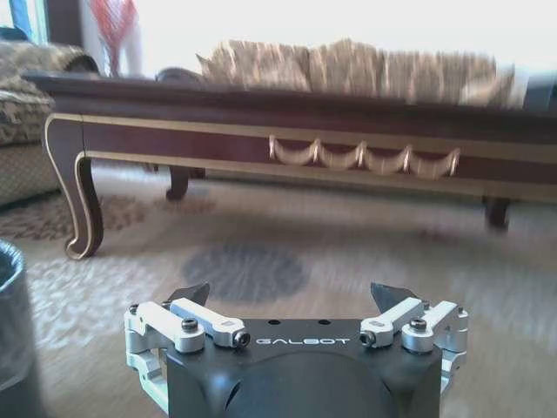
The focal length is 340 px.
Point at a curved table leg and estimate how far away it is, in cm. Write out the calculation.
Pixel: (63, 139)
Endpoints: (60, 118), (88, 256)
Size in pixels = sqrt((88 - 60)**2 + (256 - 118)**2) = 141 px
Actual size ~ 38.8 cm
Distance from the camera = focal length * actual size / size in pixels = 340 * 38.8 / 141 = 93.6 cm
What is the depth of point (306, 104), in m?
0.785
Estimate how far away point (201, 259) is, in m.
1.051
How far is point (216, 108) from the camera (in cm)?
82.4
